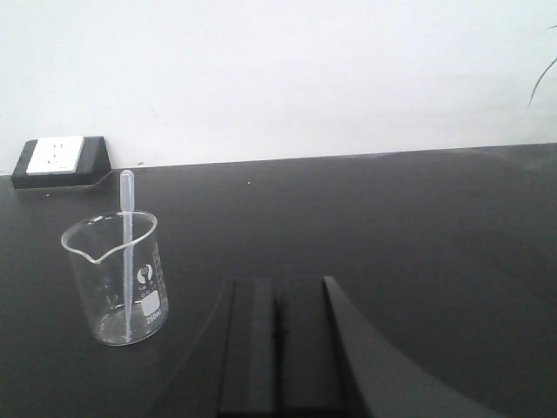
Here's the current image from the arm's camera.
Operator: Let me check the distance from the socket at <60, 160> to the spot at pixel <13, 77>. Give it in metres.
Robot: Approx. 0.176 m.
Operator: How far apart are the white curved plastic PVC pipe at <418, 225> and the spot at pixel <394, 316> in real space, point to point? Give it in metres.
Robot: Not in frame.
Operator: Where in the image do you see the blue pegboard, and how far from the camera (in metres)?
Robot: Can't see any blue pegboard.
